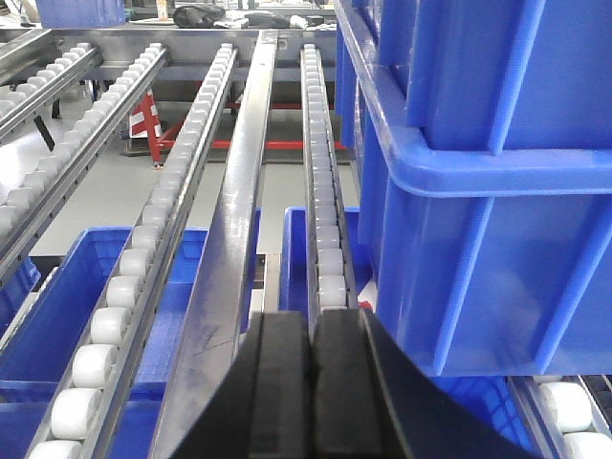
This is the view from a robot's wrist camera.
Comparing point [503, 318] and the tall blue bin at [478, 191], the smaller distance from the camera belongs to the tall blue bin at [478, 191].
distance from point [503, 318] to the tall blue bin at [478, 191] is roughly 111 mm
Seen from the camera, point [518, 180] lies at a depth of 209 mm.
